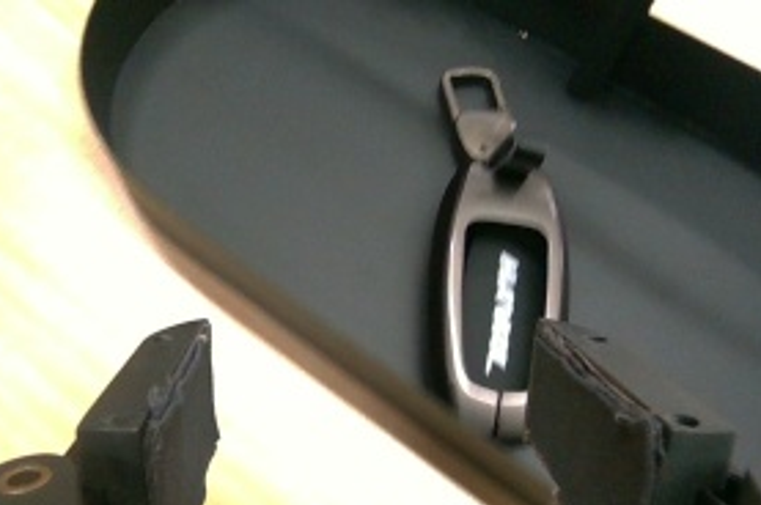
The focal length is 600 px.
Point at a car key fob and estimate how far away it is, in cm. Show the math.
Position in the image: (501, 231)
Opposite edges: (438, 255), (564, 255)
Size in pixels = 564 − 438 = 126 px
Actual size ≈ 3.7 cm
Distance from the camera = focal length × actual size / size in pixels = 600 × 3.7 / 126 = 17.6 cm
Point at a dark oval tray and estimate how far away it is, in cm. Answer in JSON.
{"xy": [267, 113], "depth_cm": 21.7}
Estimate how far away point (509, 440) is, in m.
0.165
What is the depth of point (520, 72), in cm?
22.5
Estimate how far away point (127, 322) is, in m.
0.187
